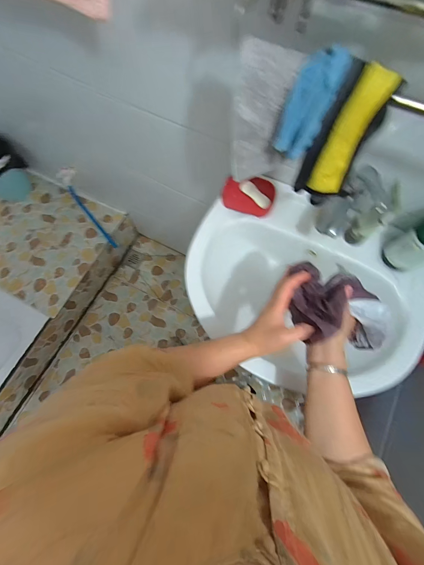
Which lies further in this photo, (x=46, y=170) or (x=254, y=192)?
(x=46, y=170)

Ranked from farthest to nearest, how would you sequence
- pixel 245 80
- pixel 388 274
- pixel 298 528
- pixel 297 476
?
pixel 388 274, pixel 245 80, pixel 297 476, pixel 298 528

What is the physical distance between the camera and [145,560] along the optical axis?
13.3 cm

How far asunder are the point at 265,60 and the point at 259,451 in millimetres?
438

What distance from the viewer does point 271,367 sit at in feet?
1.852

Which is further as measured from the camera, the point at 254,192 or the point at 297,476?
the point at 254,192

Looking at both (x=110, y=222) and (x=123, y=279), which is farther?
(x=123, y=279)

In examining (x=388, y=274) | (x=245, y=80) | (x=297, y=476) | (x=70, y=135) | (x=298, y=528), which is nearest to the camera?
(x=298, y=528)

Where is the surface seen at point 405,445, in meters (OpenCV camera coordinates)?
(0.502, 0.423, 0.722)

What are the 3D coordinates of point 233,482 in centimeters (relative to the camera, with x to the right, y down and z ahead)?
(1.5, 15.0, 20.3)

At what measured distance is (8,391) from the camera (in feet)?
3.911

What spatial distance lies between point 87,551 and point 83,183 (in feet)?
5.439

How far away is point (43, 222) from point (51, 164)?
1.020 ft

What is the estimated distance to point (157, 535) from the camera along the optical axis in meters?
0.145

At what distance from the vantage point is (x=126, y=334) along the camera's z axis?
4.639 ft

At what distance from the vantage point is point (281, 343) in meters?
0.427

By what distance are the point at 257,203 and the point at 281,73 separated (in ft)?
1.164

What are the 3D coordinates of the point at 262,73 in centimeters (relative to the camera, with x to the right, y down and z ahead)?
(6.2, -26.1, 33.8)

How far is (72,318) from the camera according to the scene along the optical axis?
1.375m

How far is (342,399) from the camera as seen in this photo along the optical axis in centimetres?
40.7

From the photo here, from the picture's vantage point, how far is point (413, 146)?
60.0 cm

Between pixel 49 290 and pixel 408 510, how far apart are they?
4.762 ft

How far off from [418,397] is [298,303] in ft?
1.763
